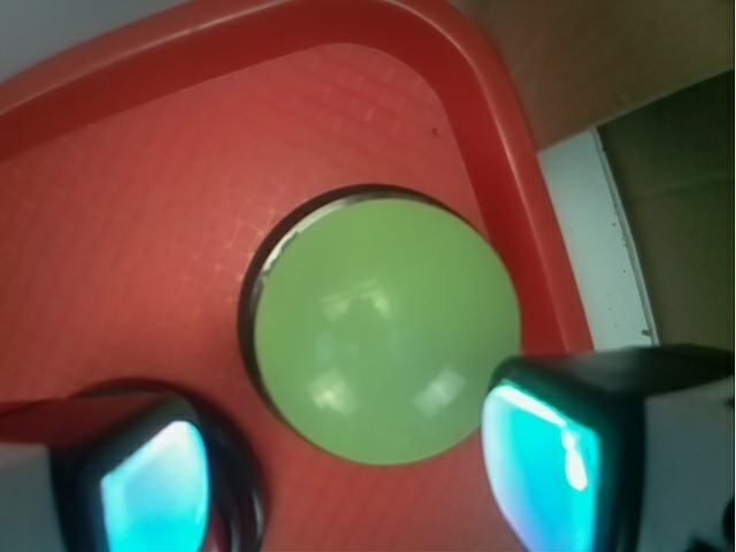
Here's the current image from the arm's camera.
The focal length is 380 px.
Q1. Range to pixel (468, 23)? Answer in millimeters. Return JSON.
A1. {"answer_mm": 114}

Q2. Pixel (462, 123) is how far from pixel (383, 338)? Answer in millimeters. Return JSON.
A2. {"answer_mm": 79}

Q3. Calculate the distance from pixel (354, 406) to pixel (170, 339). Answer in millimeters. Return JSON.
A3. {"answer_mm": 67}

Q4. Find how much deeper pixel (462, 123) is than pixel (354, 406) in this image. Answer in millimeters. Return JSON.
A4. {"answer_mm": 30}

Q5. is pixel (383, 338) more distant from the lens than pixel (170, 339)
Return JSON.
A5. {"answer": false}

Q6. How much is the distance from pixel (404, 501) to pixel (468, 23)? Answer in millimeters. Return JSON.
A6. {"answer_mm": 163}

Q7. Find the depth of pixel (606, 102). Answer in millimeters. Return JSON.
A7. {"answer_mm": 87}

